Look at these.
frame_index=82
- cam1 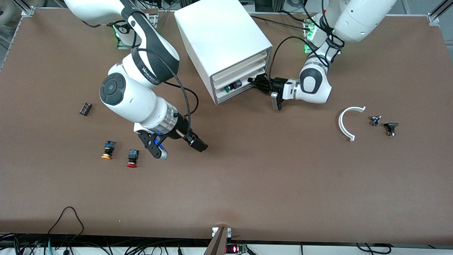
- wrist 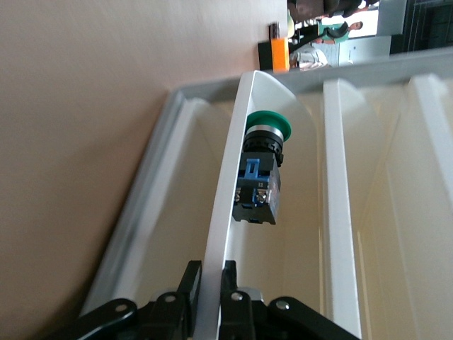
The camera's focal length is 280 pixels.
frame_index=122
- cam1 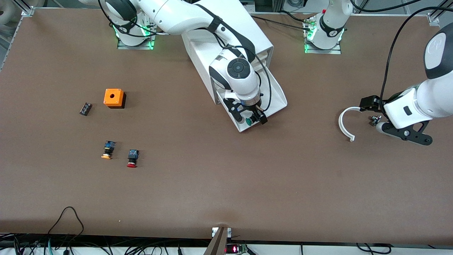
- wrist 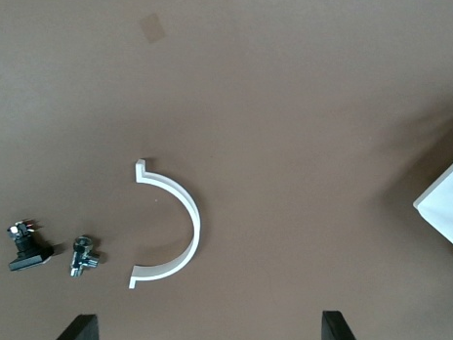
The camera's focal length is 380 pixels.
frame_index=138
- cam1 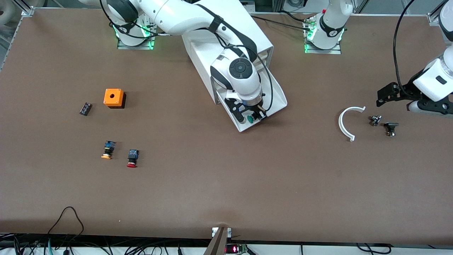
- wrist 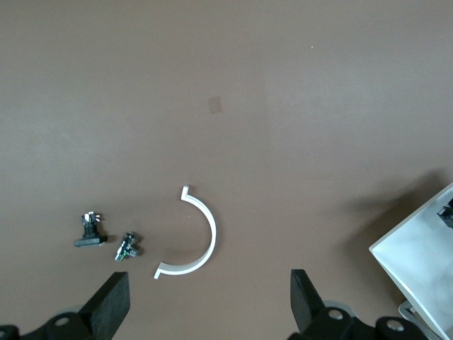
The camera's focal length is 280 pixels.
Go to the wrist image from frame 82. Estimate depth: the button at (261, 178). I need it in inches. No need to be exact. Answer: 7 in.
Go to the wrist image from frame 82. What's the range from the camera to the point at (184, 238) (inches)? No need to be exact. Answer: 9 in.
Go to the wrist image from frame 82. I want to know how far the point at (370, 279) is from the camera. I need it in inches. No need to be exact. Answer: 15 in.
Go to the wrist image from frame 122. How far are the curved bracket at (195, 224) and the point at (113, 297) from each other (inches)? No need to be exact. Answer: 7 in.
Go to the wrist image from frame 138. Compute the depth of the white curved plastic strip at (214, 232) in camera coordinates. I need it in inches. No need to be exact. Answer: 21 in.
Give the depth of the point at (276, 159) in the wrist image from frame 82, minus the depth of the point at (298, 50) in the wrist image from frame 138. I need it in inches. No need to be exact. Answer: -12 in.
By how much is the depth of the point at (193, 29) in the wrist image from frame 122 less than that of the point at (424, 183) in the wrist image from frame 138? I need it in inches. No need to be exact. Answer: 3 in.
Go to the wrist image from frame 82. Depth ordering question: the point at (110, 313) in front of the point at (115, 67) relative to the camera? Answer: Yes.
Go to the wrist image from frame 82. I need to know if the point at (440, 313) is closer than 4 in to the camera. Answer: No.
